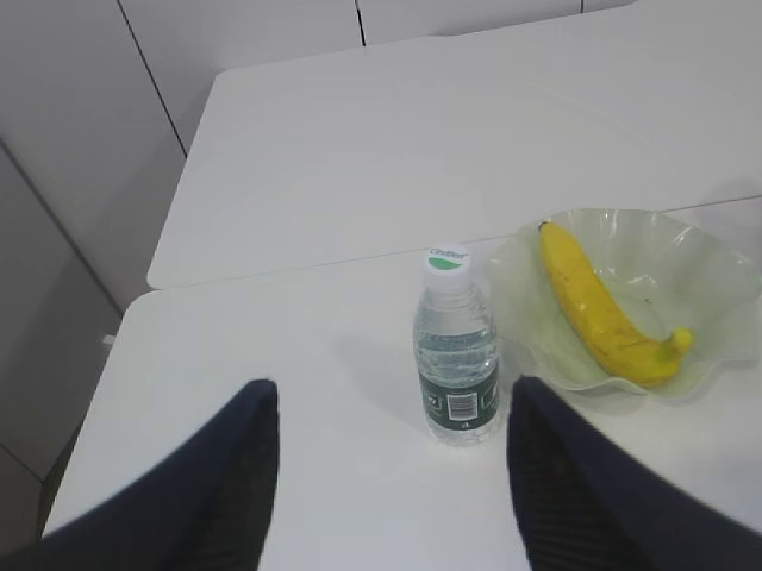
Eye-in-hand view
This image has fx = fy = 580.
Q1. Is this statement false or true: the bottle at pixel 454,330 is smaller than the white cap at pixel 448,261 in real life?
A1. false

Q2. Imagine arms parked at each side of the frame. Which arm, right or left, would need to stretch more to reach the banana?
A2. left

Q3. Would the white cap at pixel 448,261 have to shift right in the image to move horizontally toward the banana?
A3. yes

Q4. If the screen darkens row by row starting at the bottom, which of the white cap at pixel 448,261 or the banana goes dark first?
A4. the banana

Q5. Is a small cleared corner of the counter enough for the white cap at pixel 448,261 if it's enough for the bottle at pixel 454,330?
A5. yes

